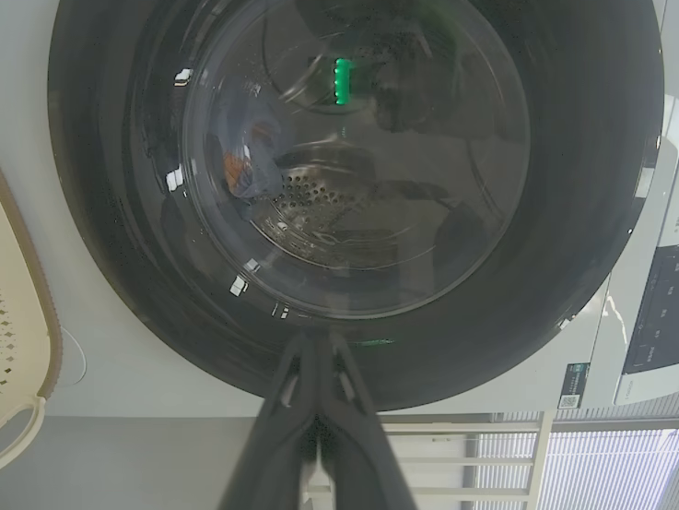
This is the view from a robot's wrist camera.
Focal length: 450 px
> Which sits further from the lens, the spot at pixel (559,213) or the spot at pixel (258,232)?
spot at pixel (258,232)
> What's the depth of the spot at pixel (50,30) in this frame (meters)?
0.377
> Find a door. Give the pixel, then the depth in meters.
(569,171), 0.367 meters
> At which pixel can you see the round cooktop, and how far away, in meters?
not in frame
